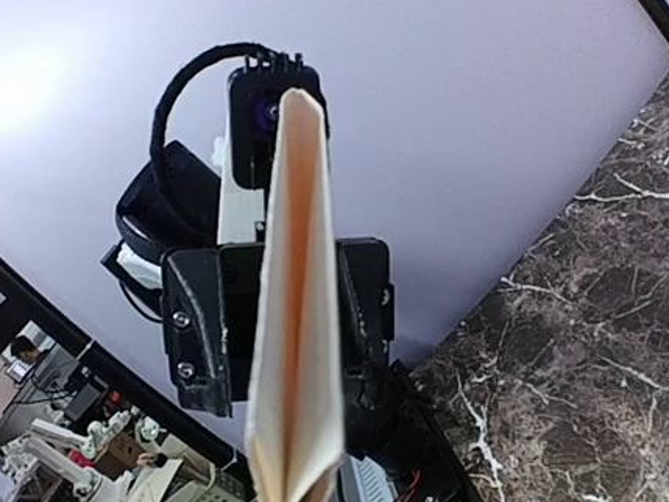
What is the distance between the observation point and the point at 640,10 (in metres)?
0.738

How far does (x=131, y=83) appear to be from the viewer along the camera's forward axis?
25.44 inches

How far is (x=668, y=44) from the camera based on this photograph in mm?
758

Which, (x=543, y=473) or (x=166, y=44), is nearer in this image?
(x=543, y=473)

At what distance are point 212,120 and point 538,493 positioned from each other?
573 millimetres

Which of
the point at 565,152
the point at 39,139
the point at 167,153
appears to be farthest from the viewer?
the point at 565,152

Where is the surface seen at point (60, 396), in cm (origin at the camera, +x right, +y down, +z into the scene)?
(-50.7, 27.5, 88.0)

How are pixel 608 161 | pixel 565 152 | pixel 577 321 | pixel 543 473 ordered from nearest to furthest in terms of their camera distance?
pixel 543 473 < pixel 577 321 < pixel 608 161 < pixel 565 152

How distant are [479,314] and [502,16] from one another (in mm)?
427

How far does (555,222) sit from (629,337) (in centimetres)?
27.9

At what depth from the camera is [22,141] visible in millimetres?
637

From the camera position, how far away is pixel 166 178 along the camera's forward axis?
284 millimetres

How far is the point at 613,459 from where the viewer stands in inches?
15.37

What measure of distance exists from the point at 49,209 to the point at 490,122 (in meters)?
0.634

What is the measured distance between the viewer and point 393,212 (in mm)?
738

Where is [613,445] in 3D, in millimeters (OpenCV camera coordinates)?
(244, 166, 401)

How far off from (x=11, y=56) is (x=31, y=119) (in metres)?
0.096

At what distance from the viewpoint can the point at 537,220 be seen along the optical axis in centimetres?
77.2

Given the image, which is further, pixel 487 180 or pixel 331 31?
pixel 487 180

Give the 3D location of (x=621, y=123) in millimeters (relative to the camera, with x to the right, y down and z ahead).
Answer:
(467, -201, 767)

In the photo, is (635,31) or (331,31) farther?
(635,31)

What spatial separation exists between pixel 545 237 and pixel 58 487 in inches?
135.80

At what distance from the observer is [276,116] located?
0.676 feet
